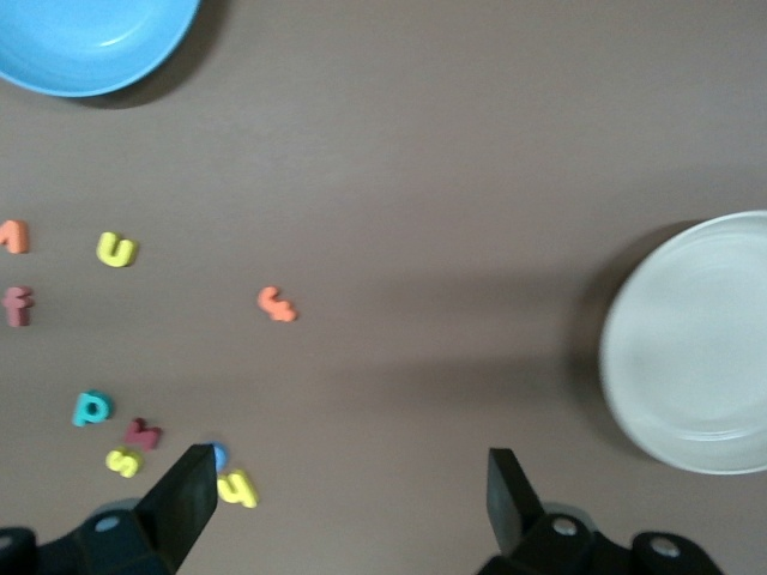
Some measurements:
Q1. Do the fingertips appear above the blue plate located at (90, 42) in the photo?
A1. No.

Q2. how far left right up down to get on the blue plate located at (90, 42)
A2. In the wrist camera view, aligning the jaws with the blue plate located at (90, 42) takes a move of 206 millimeters left and 220 millimeters up.

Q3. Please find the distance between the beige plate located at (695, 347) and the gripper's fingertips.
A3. The beige plate located at (695, 347) sits 312 millimeters from the gripper's fingertips.

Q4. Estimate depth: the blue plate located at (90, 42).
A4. The distance from the camera to the blue plate located at (90, 42) is 339 millimeters.

